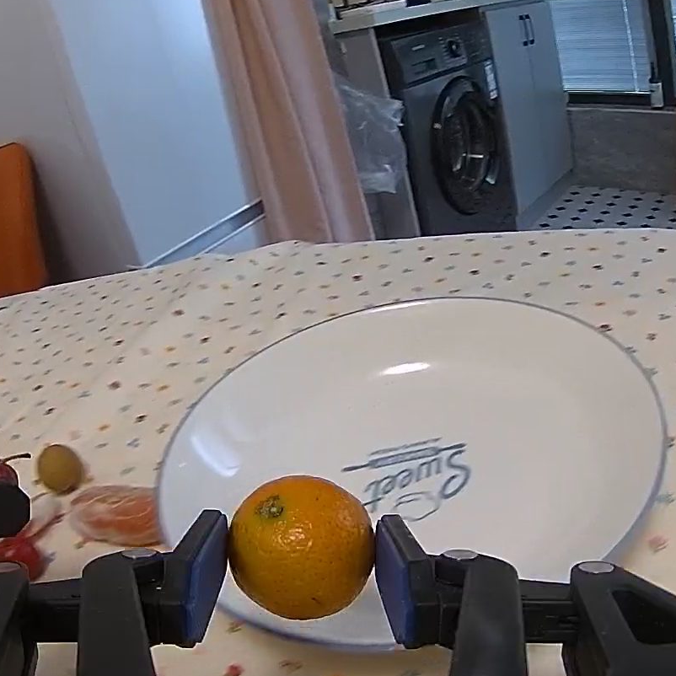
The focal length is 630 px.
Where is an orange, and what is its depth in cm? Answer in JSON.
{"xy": [303, 543], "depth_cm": 13.1}
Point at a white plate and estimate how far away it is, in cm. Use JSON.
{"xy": [490, 421], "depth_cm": 27.7}
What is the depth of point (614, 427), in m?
0.227
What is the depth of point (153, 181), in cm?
107.8
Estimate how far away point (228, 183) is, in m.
1.213
